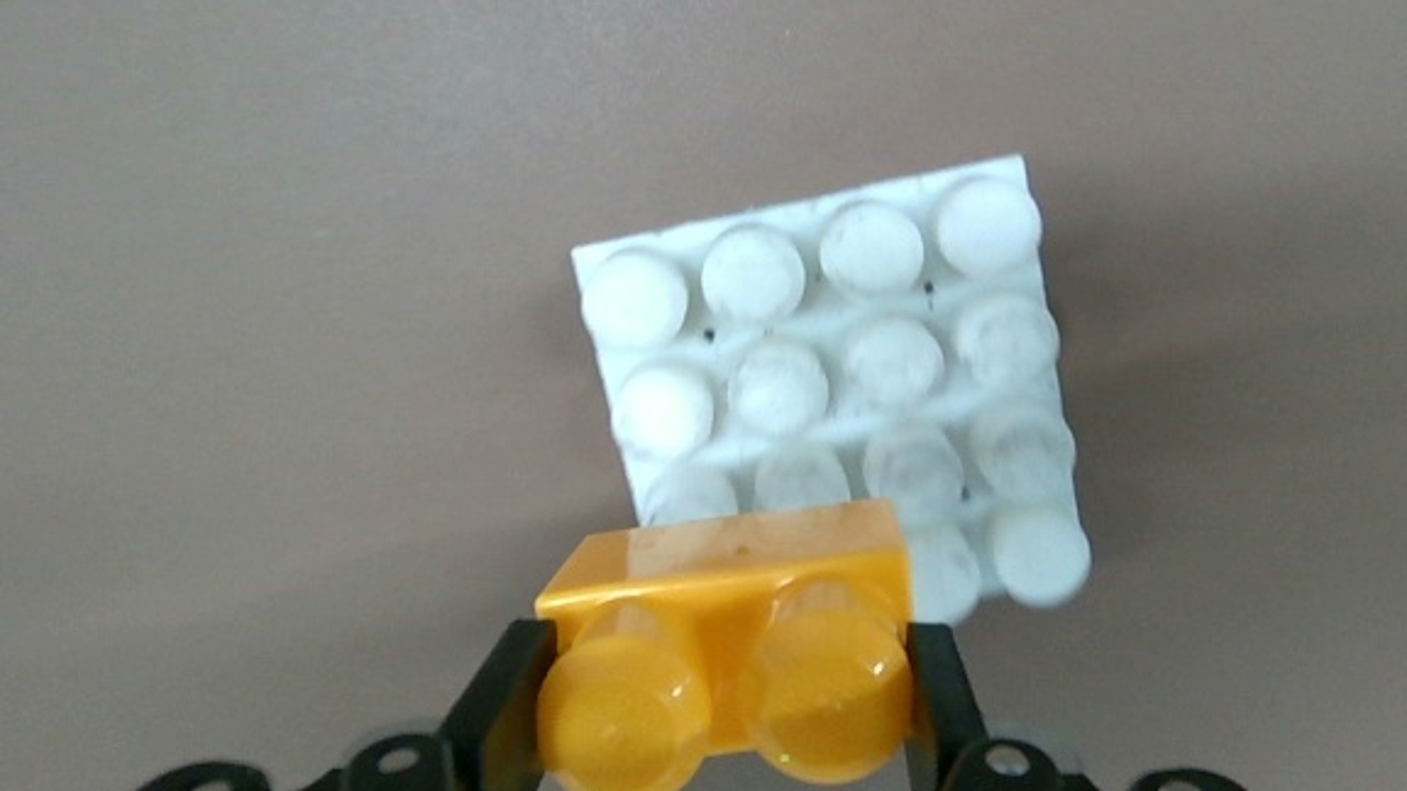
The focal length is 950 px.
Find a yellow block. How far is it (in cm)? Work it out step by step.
Location: (736, 631)
Endpoints: (547, 678), (901, 635)
Size in the image = √((901 − 547)² + (678 − 635)²) = 357 px
Physical size ≈ 5.5 cm
Distance = focal length × physical size ÷ size in the image = 950 × 5.5 ÷ 357 = 14.6 cm
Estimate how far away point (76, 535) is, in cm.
27.3
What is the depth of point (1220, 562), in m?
0.295
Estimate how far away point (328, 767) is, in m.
0.292
